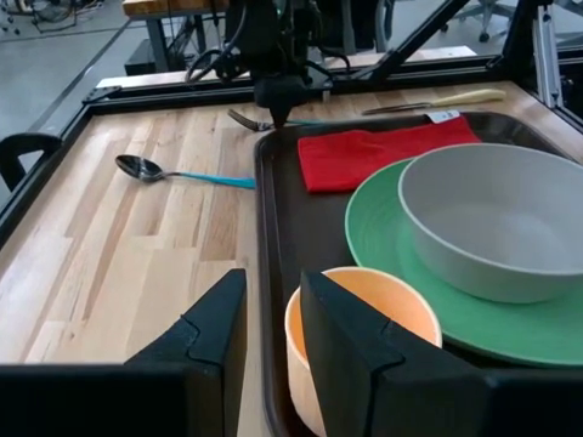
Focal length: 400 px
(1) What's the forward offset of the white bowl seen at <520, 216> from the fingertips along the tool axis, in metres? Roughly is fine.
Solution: 0.26 metres ahead.
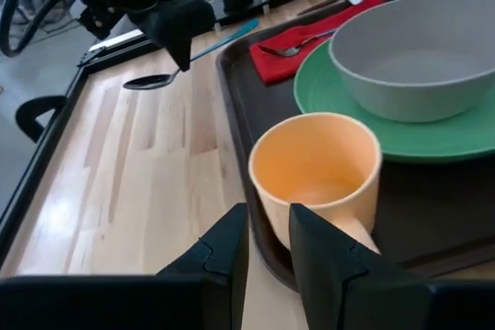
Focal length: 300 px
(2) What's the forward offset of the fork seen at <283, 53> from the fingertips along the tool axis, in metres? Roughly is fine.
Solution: 0.40 metres ahead.
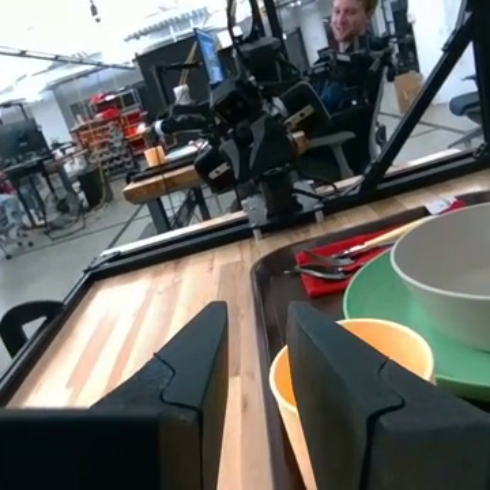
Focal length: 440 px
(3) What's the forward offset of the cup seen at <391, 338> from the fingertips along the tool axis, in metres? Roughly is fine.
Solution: 0.13 metres ahead.
